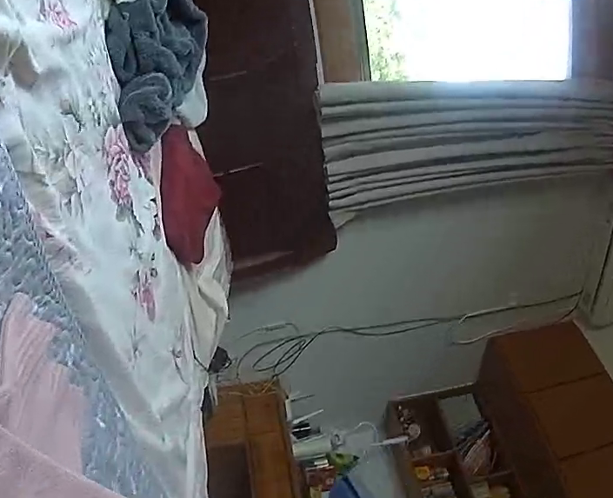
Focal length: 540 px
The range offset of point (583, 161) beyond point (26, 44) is 1.81 meters.
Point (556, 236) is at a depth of 2.60 meters.
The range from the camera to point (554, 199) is 2.47 meters.
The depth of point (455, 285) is 2.62 meters.
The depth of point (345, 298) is 2.51 meters.
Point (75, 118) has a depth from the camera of 0.67 meters.
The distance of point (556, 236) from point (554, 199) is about 0.23 meters.
